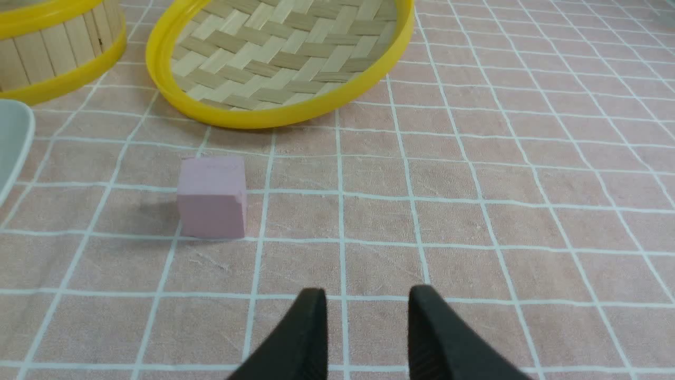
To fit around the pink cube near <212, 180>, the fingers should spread 3.6 cm.
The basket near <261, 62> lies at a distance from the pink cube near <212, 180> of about 18.2 cm.
